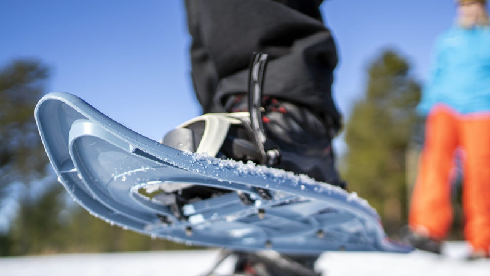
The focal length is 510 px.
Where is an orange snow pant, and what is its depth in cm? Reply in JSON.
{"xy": [474, 175], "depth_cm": 314.2}
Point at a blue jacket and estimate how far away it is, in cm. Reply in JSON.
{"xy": [478, 69], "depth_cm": 328.4}
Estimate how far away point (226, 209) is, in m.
1.543
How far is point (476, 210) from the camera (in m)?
3.176
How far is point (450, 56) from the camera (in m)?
3.442
